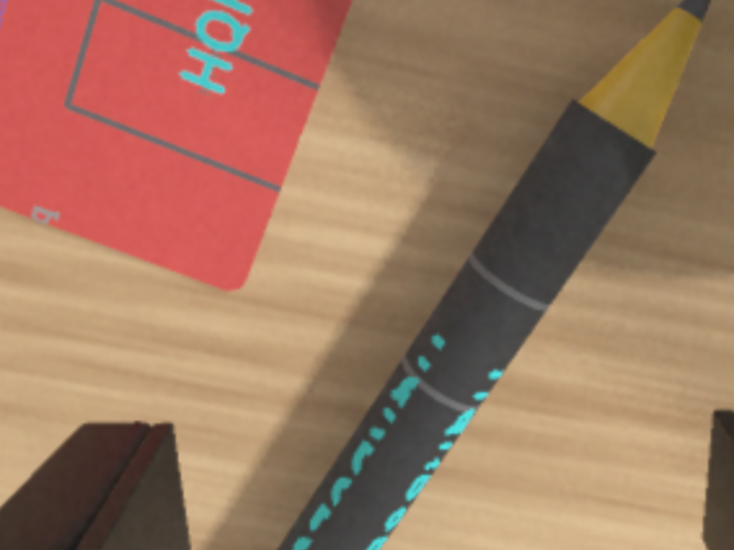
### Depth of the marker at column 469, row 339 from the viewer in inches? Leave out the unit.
5.4

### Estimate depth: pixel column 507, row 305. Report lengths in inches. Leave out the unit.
5.3

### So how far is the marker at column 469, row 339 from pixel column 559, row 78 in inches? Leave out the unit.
1.9

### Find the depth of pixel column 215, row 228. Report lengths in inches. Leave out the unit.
5.8

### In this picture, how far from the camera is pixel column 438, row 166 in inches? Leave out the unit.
5.7

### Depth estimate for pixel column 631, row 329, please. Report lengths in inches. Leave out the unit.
6.0

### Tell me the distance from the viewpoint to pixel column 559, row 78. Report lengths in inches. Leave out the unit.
5.4

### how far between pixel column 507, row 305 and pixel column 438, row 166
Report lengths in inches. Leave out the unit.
1.1

